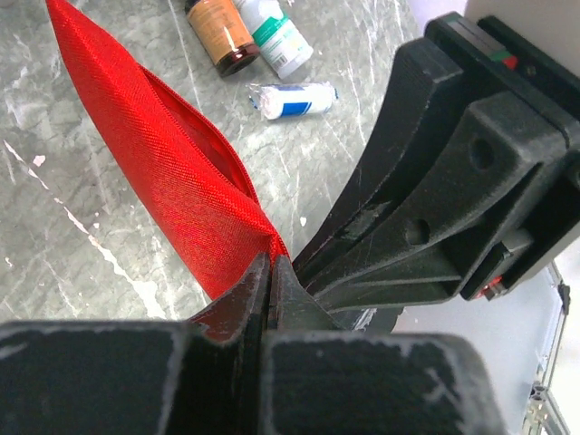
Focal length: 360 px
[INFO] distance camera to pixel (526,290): 715 millimetres
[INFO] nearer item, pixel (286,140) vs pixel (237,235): pixel (237,235)
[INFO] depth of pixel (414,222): 114 millimetres
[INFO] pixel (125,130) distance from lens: 156 millimetres
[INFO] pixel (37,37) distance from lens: 264 millimetres
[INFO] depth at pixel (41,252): 249 millimetres
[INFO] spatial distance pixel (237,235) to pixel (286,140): 262 millimetres
